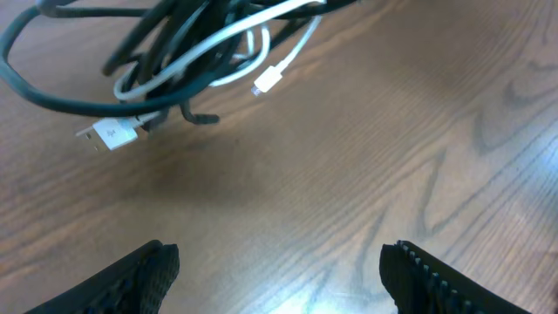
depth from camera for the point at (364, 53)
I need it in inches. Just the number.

14.7

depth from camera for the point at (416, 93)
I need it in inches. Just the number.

14.4

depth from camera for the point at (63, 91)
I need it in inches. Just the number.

12.2

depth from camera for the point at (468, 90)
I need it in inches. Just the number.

14.9

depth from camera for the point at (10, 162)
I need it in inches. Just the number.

11.0

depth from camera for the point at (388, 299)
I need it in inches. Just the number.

11.3

